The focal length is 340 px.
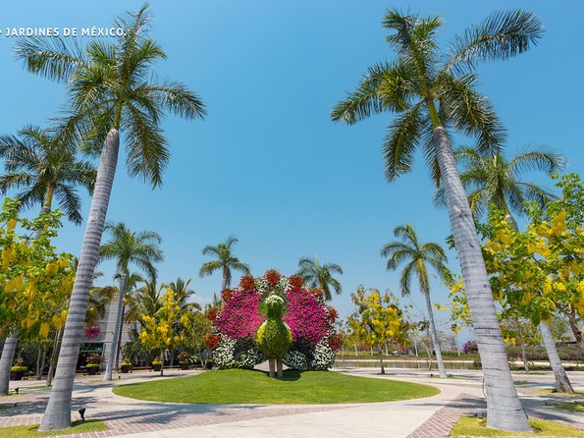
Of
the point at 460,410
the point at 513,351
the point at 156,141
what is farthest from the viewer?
the point at 513,351

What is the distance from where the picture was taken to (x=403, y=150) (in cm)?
1339

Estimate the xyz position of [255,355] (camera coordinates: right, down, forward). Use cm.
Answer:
(-236, 881, 2184)

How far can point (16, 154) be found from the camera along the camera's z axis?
18.3 m

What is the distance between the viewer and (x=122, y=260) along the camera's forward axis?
27434mm

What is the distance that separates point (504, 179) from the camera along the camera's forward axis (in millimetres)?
17724

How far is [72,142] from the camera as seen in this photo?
1185 cm

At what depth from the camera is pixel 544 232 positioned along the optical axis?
39.1 feet

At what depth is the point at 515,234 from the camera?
11216mm

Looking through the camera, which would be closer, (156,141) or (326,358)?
(156,141)

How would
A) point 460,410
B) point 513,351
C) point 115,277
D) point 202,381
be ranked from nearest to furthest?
point 460,410, point 202,381, point 115,277, point 513,351

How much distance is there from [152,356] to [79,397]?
96.4 ft

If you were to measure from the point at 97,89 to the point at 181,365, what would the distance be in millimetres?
37410

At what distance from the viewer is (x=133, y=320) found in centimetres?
4180

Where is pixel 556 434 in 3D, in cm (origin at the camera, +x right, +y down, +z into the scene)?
(566, 463, 750)

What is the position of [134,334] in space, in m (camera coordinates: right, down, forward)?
(-19.53, 14.33, 41.68)

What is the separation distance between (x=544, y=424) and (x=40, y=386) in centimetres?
2749

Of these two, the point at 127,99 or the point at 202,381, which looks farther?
the point at 202,381

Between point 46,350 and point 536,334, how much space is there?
47178 mm

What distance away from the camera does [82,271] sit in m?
9.57

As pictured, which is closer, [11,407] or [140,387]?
[11,407]

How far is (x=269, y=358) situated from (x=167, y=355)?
103 ft

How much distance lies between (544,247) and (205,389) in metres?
14.5
